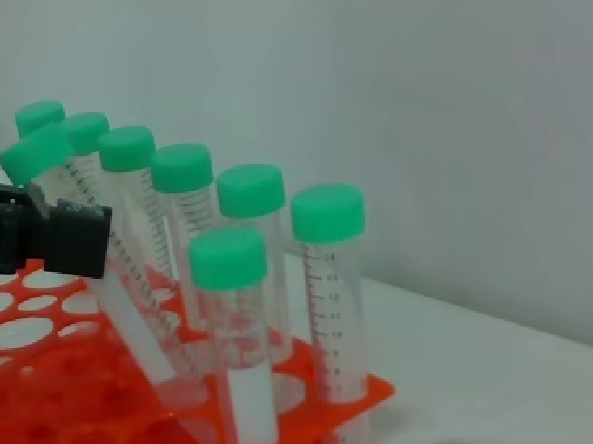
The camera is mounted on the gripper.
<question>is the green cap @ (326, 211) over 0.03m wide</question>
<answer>nope</answer>
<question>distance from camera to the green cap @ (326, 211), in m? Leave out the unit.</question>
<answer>0.27</answer>
